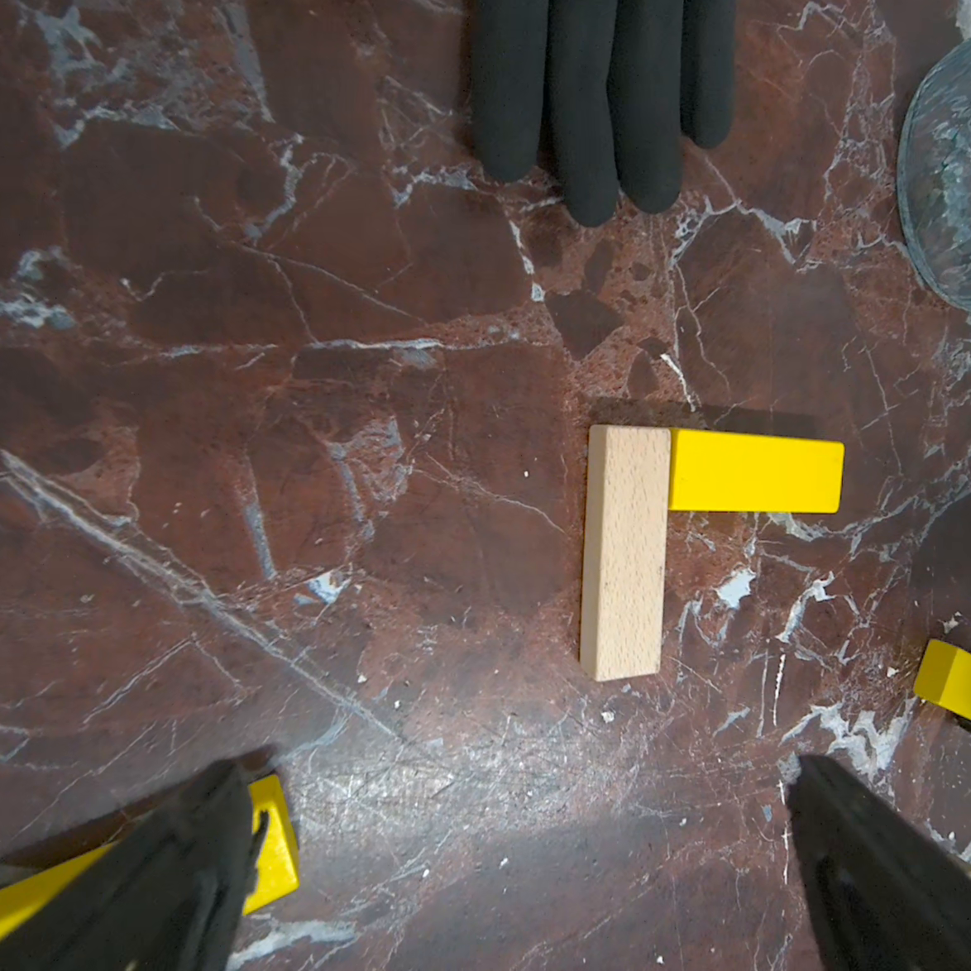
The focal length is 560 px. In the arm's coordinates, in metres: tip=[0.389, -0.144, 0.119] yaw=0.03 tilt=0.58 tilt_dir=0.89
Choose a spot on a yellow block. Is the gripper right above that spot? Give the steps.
Yellow block: pixel (734, 472)
Going straight down, the gripper lands at: (401, 616)
Error right in the picture ≈ 0.131 m
Error up in the picture ≈ 0.044 m
Picture right, in the arm's axes = (cos(yaw), sin(yaw)) = (cos(0.03), sin(0.03)) = (1.000, 0.030)
Picture up, in the arm's axes = (-sin(yaw), cos(yaw)) = (-0.030, 1.000)
Move = error right · picture right + error up · picture up = 0.131 · (1.000, 0.030) + 0.044 · (-0.030, 1.000) = (0.130, 0.048) m
Goal = tip + move = (0.389, -0.144) + (0.130, 0.048) = (0.519, -0.096) m
Length of the move = √(0.130² + 0.048²) = 0.139 m
Lined up (within 0.02 m)? 0.139 ≥ 0.02, so no
